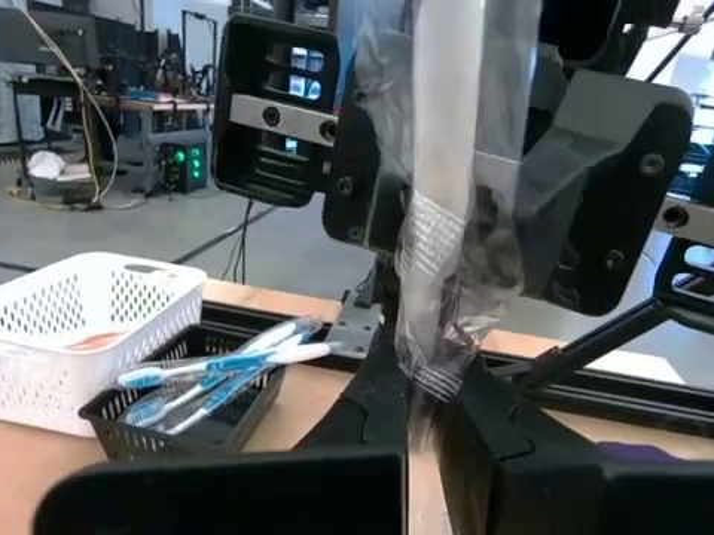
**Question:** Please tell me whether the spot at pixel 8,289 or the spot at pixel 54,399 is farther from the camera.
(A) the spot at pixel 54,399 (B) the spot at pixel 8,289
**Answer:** B

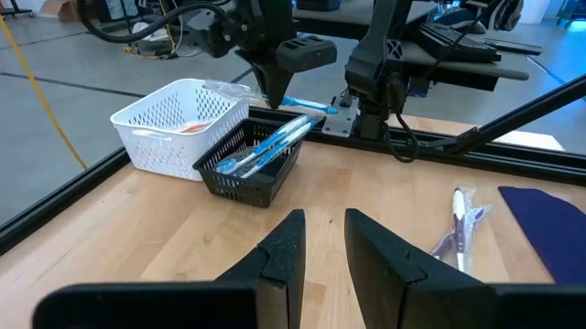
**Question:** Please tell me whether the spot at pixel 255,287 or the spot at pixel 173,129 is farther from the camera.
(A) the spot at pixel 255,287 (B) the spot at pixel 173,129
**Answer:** B

